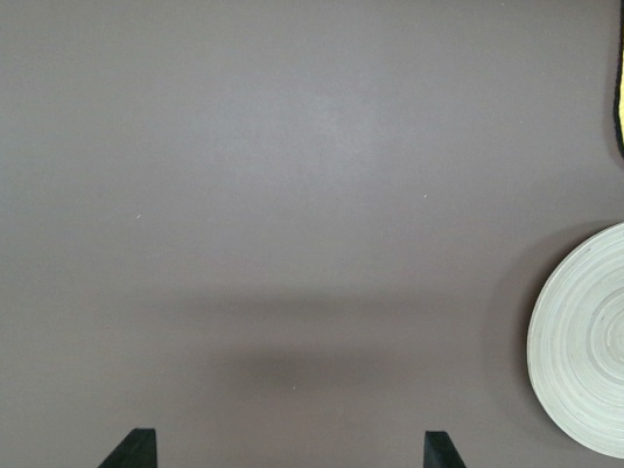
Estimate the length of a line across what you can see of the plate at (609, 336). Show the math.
Actual size ≈ 28.4 cm
Opposite edges: (608, 228), (608, 454)
Size in the image = 454 - 228 = 226 px
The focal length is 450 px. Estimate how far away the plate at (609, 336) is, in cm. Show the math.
Distance from the camera = focal length × actual size / size in the image = 450 × 28.4 / 226 = 56.5 cm
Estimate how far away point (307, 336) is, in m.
0.55
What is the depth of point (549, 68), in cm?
50.9
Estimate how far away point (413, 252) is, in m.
0.54
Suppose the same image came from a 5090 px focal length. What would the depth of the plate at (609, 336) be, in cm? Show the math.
Distance from the camera = focal length × actual size / size in the image = 5090 × 28.4 / 226 = 639.6 cm
